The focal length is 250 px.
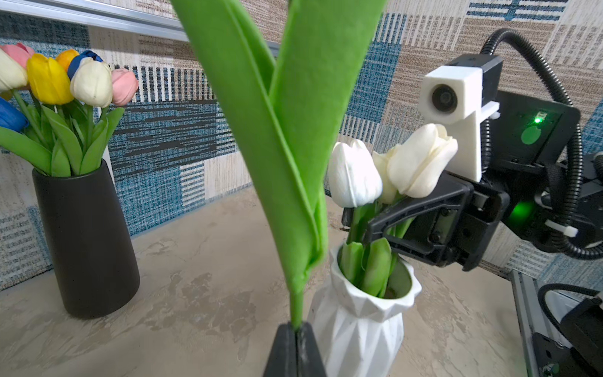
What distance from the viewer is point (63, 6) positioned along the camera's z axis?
0.32 metres

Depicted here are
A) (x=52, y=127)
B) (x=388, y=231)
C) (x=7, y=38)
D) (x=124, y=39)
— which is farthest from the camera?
(x=124, y=39)

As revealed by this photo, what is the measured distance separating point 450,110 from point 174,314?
0.44 m

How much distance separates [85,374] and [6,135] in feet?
0.90

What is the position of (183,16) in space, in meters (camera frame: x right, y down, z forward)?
(-0.030, -0.040, 0.063)

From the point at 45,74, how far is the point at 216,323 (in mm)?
361

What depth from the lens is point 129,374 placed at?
0.31m

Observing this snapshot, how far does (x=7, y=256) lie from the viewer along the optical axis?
388mm

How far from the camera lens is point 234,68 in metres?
0.07

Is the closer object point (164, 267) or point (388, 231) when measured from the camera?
point (388, 231)

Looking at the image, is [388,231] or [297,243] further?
[388,231]

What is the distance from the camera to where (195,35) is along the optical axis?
6.4 cm

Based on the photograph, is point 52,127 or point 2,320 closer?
point 52,127

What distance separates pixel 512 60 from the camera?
1.828 feet

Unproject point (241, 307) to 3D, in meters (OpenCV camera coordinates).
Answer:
(-0.103, 0.190, 0.424)

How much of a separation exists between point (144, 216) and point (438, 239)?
1.961 feet

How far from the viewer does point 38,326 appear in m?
0.34

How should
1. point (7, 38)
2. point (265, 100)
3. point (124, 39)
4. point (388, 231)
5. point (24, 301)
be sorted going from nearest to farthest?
point (265, 100), point (388, 231), point (7, 38), point (24, 301), point (124, 39)

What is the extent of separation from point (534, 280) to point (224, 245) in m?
0.76

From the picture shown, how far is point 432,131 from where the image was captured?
0.16 m

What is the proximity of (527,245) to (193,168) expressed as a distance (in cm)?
85.1

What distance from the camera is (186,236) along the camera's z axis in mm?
552

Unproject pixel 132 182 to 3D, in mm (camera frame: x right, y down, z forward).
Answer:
(-359, -12, 524)
